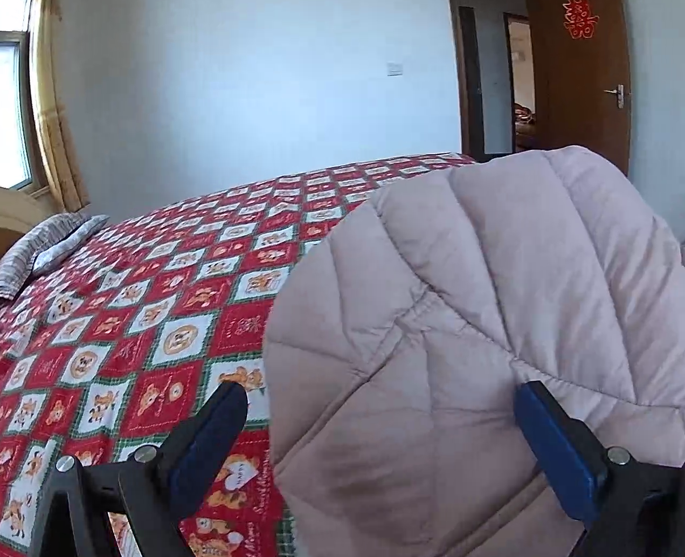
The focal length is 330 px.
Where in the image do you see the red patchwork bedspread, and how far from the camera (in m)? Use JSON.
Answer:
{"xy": [124, 349], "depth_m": 0.381}

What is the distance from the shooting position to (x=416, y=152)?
2116 millimetres

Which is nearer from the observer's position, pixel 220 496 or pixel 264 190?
pixel 220 496

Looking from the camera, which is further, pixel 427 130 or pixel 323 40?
pixel 427 130

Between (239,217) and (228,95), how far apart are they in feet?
4.793

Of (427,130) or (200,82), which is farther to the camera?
(427,130)

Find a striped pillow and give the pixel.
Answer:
[23, 253]

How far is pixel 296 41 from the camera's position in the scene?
1676 millimetres

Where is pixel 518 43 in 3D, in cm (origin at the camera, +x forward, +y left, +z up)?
(301.4, -214.0, 306.2)

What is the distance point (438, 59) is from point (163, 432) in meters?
2.376

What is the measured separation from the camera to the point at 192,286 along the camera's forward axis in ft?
1.636

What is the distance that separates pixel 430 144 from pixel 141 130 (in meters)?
1.991

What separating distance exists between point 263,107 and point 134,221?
45.46 inches

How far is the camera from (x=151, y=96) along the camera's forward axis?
167.3 cm

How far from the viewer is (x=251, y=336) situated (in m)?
0.358

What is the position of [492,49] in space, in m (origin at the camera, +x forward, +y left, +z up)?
(3.091, -1.766, 2.894)

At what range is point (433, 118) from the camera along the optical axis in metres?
2.017

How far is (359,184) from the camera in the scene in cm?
91.9

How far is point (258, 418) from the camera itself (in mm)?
258
